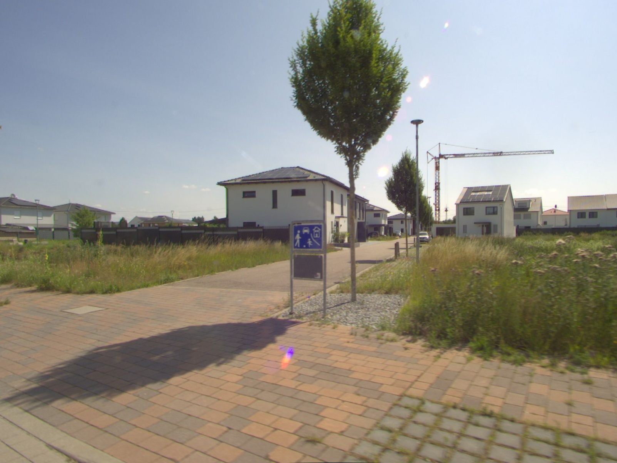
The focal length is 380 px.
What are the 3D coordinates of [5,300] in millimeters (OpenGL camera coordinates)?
(-6698, -1474, -8850)

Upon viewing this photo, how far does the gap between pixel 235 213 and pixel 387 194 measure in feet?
68.7

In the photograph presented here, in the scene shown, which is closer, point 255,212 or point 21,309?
point 21,309

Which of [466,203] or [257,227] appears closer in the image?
[257,227]

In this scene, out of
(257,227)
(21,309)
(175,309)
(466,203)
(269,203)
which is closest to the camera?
(175,309)

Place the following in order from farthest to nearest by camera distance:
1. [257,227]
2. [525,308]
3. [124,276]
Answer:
1. [257,227]
2. [124,276]
3. [525,308]

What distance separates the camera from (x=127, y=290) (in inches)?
396

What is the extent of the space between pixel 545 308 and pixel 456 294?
4.16 feet

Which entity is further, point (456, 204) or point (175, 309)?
point (456, 204)

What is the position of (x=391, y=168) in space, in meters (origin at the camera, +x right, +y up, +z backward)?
(4.86, 3.51, -21.78)

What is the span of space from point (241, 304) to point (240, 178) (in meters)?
33.2

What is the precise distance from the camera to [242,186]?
38.9 metres

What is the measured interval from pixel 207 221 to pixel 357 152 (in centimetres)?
3496

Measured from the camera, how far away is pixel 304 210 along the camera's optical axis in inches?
1447

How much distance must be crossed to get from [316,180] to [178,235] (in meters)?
14.1

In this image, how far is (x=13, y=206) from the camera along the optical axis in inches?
2636

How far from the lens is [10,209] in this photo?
66739mm

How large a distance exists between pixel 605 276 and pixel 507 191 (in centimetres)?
6476

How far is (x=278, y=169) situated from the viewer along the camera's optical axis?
41.9m

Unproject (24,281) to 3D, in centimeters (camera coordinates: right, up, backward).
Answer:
(-833, -142, -1170)

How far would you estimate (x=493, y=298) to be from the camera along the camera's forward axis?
4.89 metres

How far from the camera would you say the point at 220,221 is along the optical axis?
42.6 meters

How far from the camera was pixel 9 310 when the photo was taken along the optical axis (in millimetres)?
8062
